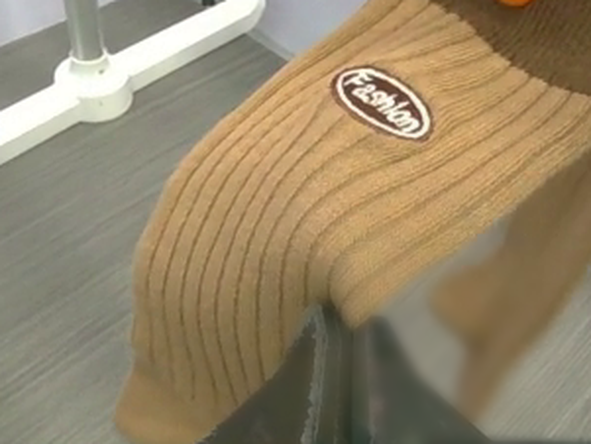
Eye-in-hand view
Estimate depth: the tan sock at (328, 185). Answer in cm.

14.6 centimetres.

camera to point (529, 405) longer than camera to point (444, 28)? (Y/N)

Y.

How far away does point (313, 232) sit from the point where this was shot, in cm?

14.2 centimetres.

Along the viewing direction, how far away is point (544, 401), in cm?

46.8 centimetres.

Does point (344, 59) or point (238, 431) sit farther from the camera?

Point (344, 59).

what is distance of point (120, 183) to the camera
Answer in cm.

58.0 centimetres.

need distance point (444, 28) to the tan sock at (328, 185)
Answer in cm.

4.9 centimetres.

